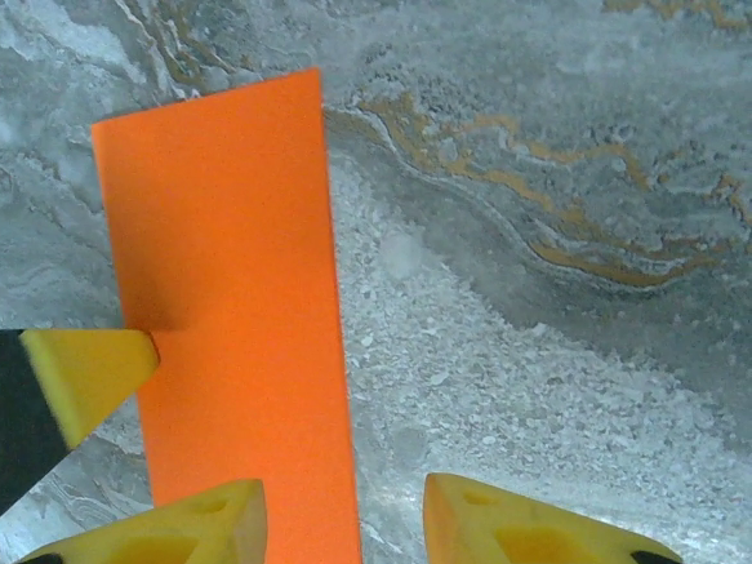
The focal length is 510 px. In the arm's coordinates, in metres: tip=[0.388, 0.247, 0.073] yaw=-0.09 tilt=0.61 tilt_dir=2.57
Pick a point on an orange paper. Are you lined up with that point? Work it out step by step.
Orange paper: at (214, 181)
Going straight down, the gripper lands at: (446, 410)
Error right in the picture ≈ -0.075 m
Error up in the picture ≈ 0.066 m
Picture right, in the arm's axes = (cos(yaw), sin(yaw)) = (cos(-0.09), sin(-0.09)) = (0.996, -0.090)
Picture up, in the arm's axes = (-sin(yaw), cos(yaw)) = (0.090, 0.996)
Move = error right × picture right + error up × picture up = -0.075 × (0.996, -0.090) + 0.066 × (0.090, 0.996) = (-0.069, 0.072) m
Goal = tip + move = (0.388, 0.247) + (-0.069, 0.072) = (0.319, 0.319) m
Length of the move = √((-0.069)² + 0.072²) = 0.100 m
Lined up (within 0.02 m)? 0.100 ≥ 0.02, so no
